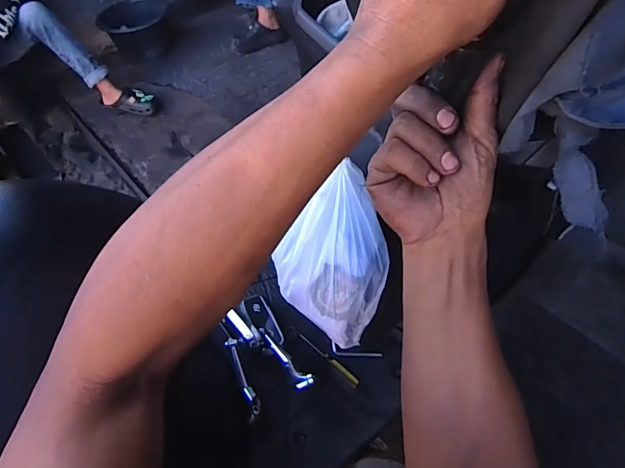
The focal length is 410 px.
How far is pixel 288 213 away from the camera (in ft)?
0.749

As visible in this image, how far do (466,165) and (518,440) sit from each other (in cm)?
21.1

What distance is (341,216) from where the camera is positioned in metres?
0.450

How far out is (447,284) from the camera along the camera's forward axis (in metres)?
0.308

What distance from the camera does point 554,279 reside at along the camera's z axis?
3.311 feet

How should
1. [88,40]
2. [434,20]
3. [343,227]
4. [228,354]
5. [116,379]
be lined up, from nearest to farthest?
[434,20] < [116,379] < [343,227] < [228,354] < [88,40]

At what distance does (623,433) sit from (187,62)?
1.785 m

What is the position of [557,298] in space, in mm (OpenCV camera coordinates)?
(568, 149, 986)

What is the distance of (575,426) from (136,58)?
187.8cm

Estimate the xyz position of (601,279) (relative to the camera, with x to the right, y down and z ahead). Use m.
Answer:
(0.658, 0.105, 0.973)

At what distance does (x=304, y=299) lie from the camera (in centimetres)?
50.0

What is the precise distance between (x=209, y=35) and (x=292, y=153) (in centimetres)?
179.4

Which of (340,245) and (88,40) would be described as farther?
(88,40)

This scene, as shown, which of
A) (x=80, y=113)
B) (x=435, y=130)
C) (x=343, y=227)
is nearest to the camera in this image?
(x=435, y=130)

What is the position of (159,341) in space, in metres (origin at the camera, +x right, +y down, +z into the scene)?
(-0.085, 0.059, 0.224)

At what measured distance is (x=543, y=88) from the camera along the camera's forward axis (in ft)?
0.818

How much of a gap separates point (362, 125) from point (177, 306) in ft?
0.454

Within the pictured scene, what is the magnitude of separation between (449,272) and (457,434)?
12.3 cm

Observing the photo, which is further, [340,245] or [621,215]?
[621,215]

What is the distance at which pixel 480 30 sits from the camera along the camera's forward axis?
0.205 m

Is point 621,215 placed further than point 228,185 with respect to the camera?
Yes

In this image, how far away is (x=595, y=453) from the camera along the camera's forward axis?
806 millimetres

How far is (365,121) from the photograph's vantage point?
8.75 inches
